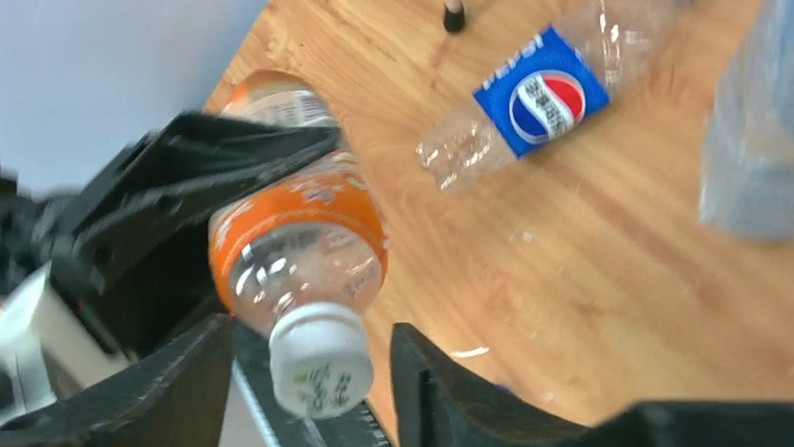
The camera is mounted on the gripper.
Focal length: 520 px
<question>Claim one: the white cap at pixel x=322, y=369 sits left of the bottle at pixel x=590, y=54. Claim two: the white cap at pixel x=322, y=369 sits right of the bottle at pixel x=590, y=54. Which claim is false, the first claim or the second claim?</question>
<answer>the second claim</answer>
<question>In a depth map coloured red for near and blue for far, would the bottle at pixel x=590, y=54 be redder than the white cap at pixel x=322, y=369?</question>
<answer>no</answer>
<question>Suppose the photo fades out column by column, beginning on the right. Is the bottle at pixel x=590, y=54 gone before the middle of the picture?</question>
<answer>yes</answer>
